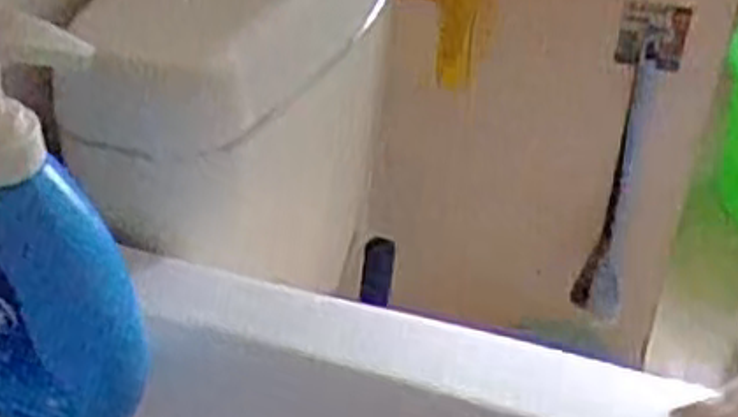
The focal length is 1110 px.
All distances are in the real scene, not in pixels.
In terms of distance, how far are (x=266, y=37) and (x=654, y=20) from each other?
0.60 meters

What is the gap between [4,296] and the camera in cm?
47.7

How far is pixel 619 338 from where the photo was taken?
1631 mm

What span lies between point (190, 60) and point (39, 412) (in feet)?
1.41

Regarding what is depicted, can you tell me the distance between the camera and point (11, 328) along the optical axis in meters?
0.48

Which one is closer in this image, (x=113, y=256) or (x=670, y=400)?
(x=113, y=256)

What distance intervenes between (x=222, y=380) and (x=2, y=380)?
11.9cm

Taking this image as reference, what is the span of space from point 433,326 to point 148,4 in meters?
0.38

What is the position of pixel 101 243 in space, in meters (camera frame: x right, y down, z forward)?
(-0.115, 0.015, 0.474)

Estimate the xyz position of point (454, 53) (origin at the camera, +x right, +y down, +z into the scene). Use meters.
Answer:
(0.100, -0.181, 1.309)

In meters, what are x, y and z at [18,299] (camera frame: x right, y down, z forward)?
(-0.153, 0.040, 0.478)

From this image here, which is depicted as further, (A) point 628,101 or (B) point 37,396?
(A) point 628,101

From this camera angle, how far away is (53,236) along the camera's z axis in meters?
0.47

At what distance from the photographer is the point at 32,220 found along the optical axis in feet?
1.51

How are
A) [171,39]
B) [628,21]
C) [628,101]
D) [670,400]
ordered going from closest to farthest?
[670,400], [171,39], [628,21], [628,101]

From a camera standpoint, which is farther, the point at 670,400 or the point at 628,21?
the point at 628,21

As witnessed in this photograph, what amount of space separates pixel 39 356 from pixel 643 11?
3.156ft

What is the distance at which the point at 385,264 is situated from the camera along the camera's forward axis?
126.5 cm

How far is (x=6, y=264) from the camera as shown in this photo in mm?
469

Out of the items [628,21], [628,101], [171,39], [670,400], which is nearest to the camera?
[670,400]

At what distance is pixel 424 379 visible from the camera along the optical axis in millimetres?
587

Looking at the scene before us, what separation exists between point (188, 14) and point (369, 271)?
525mm

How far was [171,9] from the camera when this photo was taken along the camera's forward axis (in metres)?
0.82
